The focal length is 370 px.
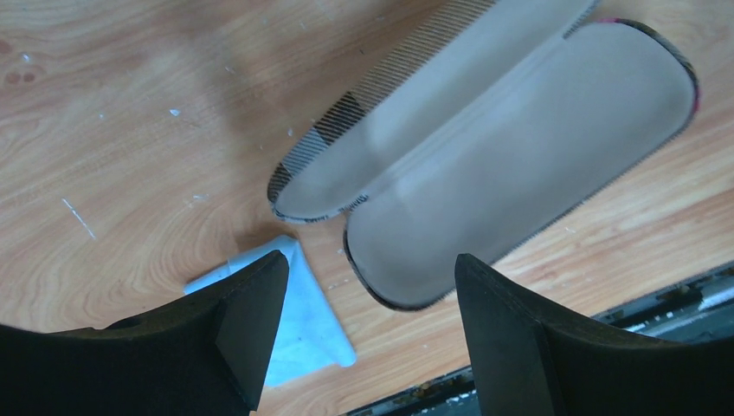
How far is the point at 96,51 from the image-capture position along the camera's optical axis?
0.457 feet

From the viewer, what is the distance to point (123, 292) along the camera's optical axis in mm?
194

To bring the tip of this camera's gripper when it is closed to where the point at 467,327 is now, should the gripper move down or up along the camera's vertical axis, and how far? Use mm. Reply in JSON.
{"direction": "down", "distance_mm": 22}

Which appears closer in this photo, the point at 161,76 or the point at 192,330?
the point at 192,330

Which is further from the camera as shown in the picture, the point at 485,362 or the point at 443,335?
the point at 443,335

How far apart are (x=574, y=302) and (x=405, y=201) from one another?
16.0 centimetres

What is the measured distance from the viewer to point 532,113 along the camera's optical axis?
17.3 cm

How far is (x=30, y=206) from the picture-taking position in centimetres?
16.4

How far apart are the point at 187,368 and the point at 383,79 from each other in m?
0.10

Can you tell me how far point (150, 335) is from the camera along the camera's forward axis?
6.3cm

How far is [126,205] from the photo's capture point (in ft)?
0.56

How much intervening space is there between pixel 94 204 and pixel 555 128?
0.21 metres

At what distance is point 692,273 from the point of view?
0.27m

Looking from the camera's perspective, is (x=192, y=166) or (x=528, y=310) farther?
(x=192, y=166)

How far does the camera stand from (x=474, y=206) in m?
0.18

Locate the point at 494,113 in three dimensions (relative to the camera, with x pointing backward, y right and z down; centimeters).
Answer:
(-17.6, 5.7, -4.6)

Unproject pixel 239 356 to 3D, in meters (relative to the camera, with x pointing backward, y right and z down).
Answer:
(-0.097, -0.035, 0.038)

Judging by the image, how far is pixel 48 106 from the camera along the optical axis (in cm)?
14.6

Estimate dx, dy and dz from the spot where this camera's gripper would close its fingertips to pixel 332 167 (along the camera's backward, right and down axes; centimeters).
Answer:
(-1.9, -1.8, -3.8)

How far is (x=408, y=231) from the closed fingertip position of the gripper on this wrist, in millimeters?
39

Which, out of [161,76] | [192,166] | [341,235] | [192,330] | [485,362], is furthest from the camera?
[341,235]

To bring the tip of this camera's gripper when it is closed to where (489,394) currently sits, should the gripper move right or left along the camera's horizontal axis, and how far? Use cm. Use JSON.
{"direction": "right", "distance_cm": 3.4}

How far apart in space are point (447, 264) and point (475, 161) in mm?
51

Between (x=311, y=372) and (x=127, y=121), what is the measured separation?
18.4cm

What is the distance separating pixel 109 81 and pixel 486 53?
0.15 meters

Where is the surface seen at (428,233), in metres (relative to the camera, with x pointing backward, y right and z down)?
(-0.181, 0.026, 0.010)

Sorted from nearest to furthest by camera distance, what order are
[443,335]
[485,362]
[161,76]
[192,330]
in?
[192,330] → [485,362] → [161,76] → [443,335]
